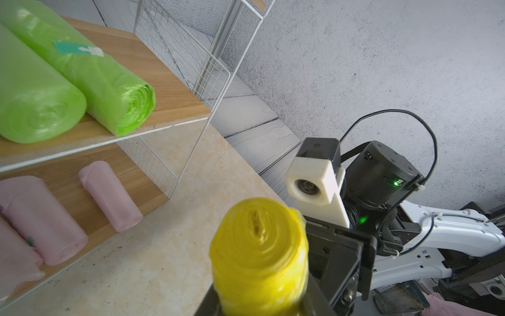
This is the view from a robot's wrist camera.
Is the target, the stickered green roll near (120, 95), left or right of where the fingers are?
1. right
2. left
2.
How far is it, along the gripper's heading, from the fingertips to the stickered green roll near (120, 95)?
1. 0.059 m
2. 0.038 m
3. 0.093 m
3.
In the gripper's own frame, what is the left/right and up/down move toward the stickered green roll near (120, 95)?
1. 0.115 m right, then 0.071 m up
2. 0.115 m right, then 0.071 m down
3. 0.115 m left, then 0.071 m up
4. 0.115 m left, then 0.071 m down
3.
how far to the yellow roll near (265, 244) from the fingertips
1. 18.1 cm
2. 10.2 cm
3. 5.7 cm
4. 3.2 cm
4.
